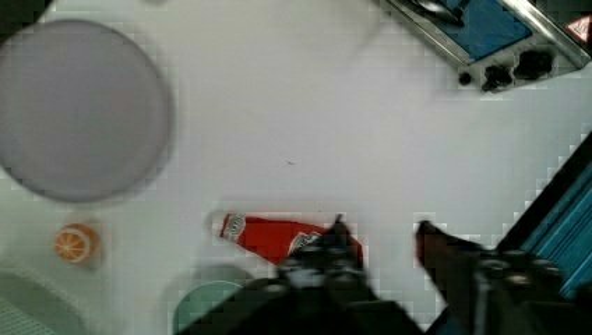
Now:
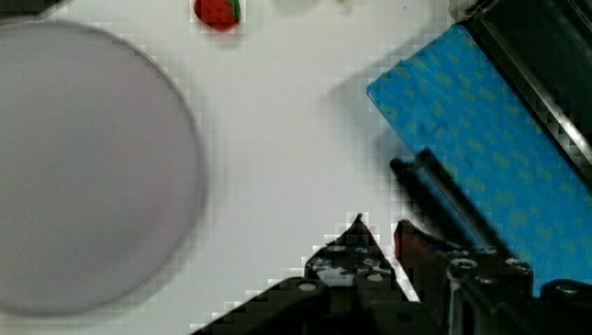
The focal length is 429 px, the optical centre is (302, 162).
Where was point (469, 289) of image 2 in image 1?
on the gripper
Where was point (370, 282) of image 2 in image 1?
on the gripper
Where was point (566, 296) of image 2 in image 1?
on the gripper
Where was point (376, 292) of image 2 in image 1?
on the gripper
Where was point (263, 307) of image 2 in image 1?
on the gripper
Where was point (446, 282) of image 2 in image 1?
on the gripper
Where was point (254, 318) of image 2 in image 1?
on the gripper
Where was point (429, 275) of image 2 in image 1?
on the gripper
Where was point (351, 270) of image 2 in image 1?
on the gripper
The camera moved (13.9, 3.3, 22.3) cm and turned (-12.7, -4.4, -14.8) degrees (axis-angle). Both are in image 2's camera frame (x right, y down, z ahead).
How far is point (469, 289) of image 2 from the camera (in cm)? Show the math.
Match in image 1: it moves with the camera, so can't triangulate
Depth: about 11.1 cm
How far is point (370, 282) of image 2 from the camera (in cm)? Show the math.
Match in image 1: it moves with the camera, so can't triangulate
Depth: about 10.9 cm
